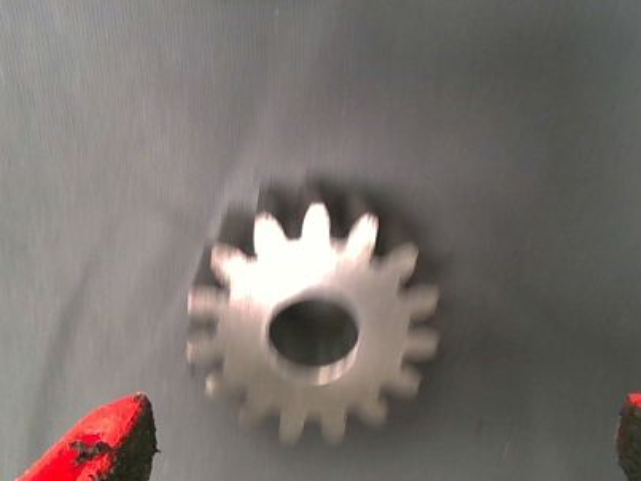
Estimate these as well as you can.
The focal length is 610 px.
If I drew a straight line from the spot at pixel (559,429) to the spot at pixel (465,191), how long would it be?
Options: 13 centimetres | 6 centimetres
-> 6 centimetres
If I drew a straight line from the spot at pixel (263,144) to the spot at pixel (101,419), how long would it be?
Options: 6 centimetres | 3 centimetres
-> 6 centimetres
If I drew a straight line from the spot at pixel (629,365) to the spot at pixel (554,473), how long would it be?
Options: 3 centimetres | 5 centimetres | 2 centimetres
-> 3 centimetres
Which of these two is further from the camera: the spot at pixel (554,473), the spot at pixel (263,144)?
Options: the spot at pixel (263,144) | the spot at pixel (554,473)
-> the spot at pixel (554,473)
